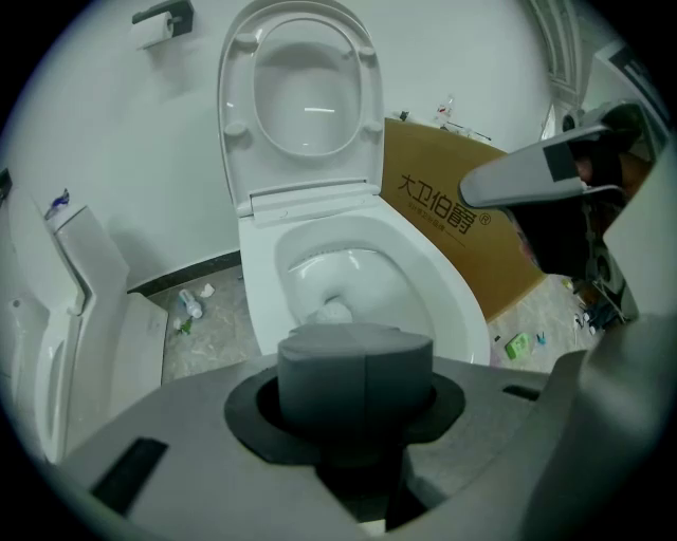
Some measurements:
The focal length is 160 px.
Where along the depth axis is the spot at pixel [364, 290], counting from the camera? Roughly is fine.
roughly 46 cm
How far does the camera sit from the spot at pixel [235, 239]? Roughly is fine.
roughly 69 cm
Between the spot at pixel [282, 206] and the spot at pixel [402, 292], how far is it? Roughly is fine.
roughly 34 cm
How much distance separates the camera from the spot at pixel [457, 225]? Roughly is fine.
roughly 45 cm
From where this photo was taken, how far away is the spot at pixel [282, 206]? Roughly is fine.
roughly 33 cm
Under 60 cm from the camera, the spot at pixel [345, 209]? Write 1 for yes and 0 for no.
1
